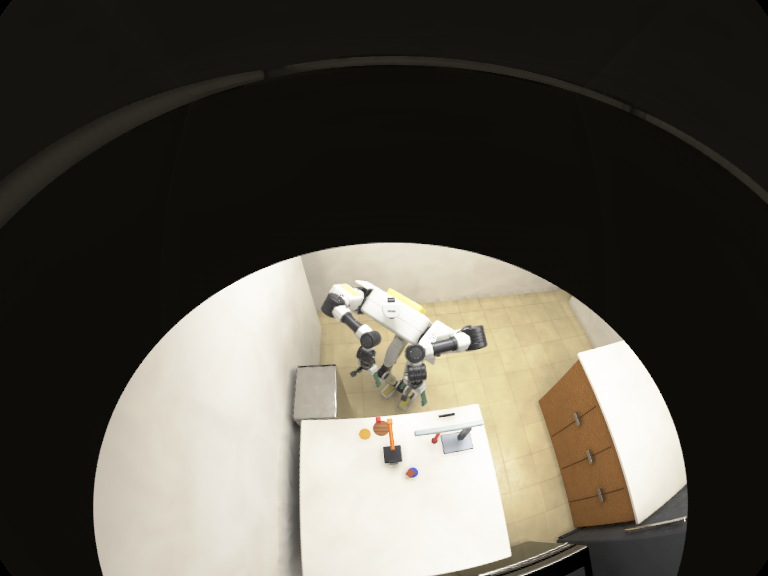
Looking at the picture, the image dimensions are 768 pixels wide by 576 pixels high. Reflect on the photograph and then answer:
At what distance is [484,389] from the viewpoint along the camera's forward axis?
260.6 centimetres

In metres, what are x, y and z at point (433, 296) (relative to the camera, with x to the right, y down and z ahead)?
(0.596, 0.102, 3.377)

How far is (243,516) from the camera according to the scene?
792 millimetres

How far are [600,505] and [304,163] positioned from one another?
2.683m

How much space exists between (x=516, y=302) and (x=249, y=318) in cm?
319.2

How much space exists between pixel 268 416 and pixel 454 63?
8.605 feet

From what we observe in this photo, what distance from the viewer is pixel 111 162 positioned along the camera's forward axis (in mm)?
76

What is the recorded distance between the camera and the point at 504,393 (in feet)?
8.382

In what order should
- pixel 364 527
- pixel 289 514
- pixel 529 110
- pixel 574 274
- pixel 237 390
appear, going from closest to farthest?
pixel 574 274, pixel 529 110, pixel 237 390, pixel 364 527, pixel 289 514

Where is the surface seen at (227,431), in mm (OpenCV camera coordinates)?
(-608, 558, 889)

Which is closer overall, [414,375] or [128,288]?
[128,288]

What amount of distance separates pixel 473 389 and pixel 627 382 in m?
1.494

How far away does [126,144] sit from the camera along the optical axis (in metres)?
0.120

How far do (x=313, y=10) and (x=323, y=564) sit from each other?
186.9 cm

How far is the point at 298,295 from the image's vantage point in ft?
7.525

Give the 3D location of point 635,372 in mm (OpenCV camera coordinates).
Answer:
(2093, 703, 1629)

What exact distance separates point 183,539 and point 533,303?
393.3 cm

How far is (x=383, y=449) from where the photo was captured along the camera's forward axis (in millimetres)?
1432

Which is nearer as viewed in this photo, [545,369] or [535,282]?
[545,369]

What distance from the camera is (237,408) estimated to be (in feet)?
3.323

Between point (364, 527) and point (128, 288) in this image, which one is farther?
point (364, 527)

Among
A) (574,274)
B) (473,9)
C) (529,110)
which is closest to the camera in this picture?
(574,274)

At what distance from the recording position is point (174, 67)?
232 mm
